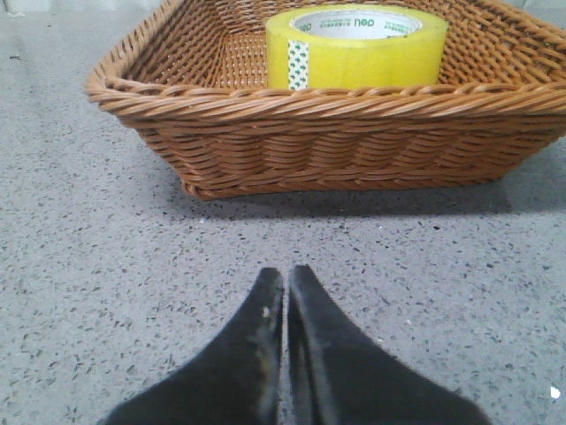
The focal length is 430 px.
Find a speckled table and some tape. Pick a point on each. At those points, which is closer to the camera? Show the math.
Speckled table: pixel (107, 291), depth ≈ 18.2 cm
Tape: pixel (356, 49), depth ≈ 23.3 cm
Compare the depths: 18.2 < 23.3
Closer to the camera: speckled table
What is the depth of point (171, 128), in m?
0.181
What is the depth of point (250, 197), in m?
0.236
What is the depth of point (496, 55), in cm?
28.4
